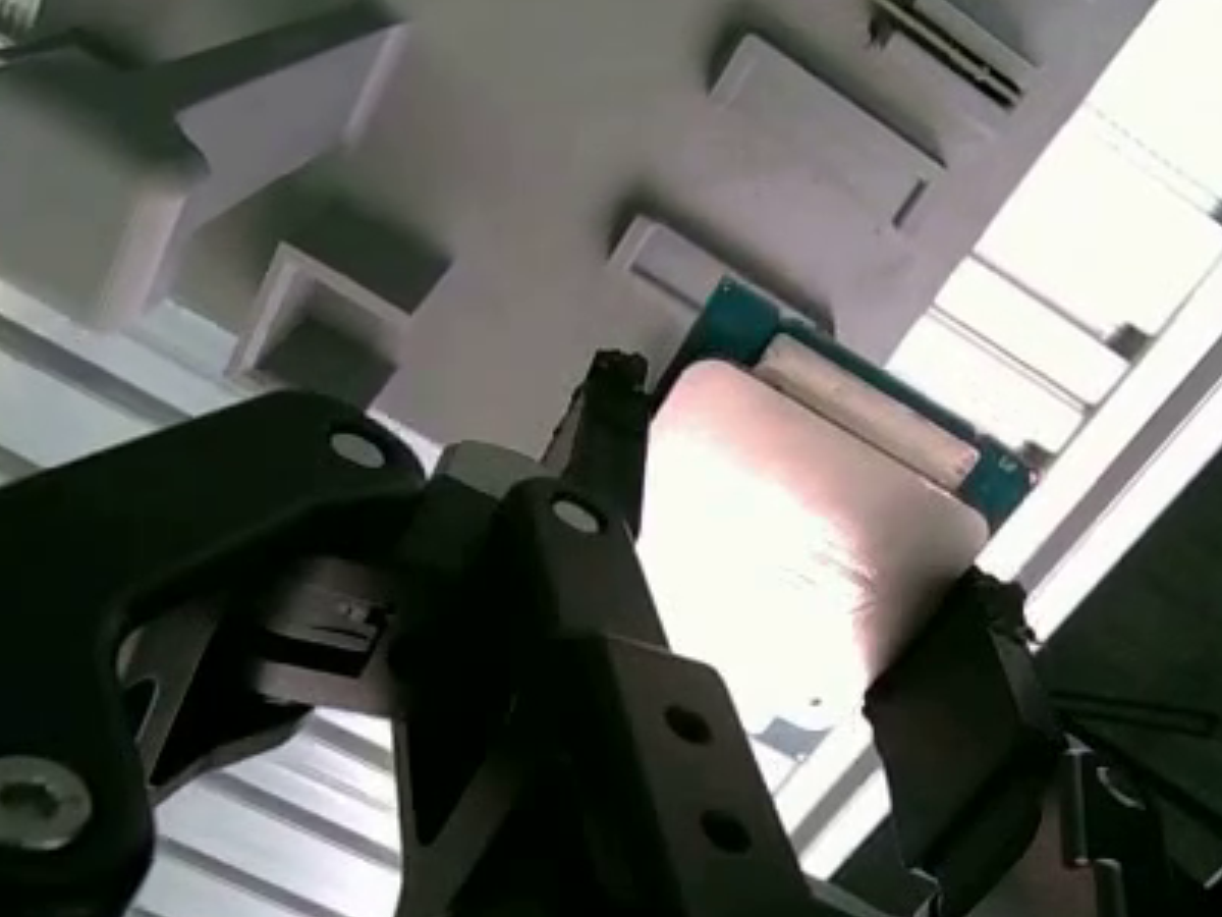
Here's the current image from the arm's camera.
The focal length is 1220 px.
[request] Before I go further, how long is the grey moulded fixture block at 844,142?
(A) 9.7 cm
(B) 5.4 cm
[reply] (B)
